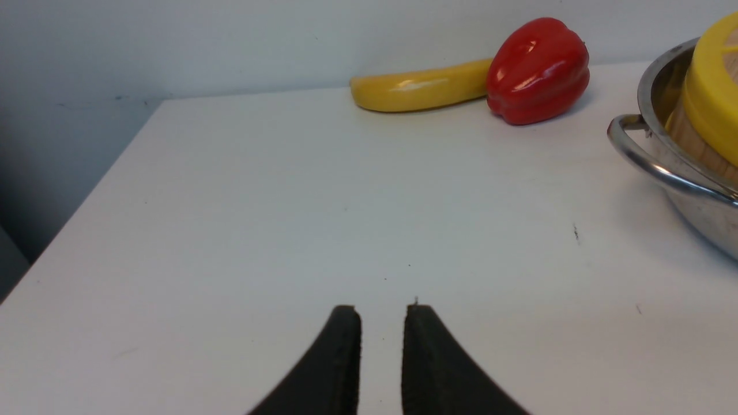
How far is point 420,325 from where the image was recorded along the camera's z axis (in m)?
0.103

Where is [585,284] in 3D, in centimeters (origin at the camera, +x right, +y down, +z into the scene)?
(13.1, 4.3, 32.0)

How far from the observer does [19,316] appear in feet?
1.132

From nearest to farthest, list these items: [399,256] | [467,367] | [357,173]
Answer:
[467,367] → [399,256] → [357,173]

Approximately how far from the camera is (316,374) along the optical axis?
0.279 ft

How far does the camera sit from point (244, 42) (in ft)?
1.791

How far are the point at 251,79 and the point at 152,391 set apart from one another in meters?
0.374

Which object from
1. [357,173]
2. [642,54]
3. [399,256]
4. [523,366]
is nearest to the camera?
[523,366]

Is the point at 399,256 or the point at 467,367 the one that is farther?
the point at 399,256

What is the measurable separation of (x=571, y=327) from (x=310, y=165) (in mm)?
251

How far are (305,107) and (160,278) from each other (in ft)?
0.816

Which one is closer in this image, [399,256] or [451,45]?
[399,256]

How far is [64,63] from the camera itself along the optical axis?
1.857 feet

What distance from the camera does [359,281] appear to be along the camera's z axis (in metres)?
0.339

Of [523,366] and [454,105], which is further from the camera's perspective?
[454,105]

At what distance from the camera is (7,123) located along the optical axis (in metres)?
0.619

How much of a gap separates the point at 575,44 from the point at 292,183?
26.4 cm

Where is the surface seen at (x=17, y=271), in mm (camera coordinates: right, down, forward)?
(-428, 69, 631)

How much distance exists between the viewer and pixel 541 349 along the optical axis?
0.287 metres

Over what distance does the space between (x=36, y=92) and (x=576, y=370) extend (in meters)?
0.621

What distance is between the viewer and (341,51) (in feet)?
1.800

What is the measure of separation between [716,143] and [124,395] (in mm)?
362

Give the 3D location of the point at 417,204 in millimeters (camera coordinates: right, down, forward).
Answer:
(35, -8, 396)
